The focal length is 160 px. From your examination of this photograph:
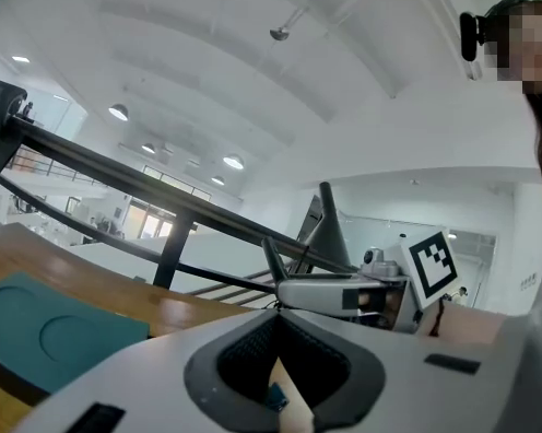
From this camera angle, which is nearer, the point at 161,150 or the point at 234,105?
the point at 234,105

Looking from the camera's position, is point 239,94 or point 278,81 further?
point 239,94

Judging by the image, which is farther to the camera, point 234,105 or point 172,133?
point 172,133

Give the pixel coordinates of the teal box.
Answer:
[28, 331]

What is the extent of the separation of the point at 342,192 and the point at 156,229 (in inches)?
284.82

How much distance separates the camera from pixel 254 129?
13.879ft

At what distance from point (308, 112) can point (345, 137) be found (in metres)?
1.192

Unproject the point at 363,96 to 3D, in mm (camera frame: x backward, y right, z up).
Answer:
(-2335, 1578, 2110)

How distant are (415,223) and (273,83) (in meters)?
3.909

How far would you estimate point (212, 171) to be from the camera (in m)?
6.236

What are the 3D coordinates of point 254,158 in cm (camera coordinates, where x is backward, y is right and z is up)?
(-541.9, -56.6, 197.2)

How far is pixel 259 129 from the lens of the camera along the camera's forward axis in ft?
13.678

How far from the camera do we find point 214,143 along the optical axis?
17.411 feet

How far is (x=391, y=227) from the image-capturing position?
10.145 feet

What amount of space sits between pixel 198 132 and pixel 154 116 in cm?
166.7

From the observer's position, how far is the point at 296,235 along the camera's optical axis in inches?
143.57

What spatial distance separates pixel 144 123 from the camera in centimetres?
470.6

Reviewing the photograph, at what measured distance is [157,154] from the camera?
18.236ft
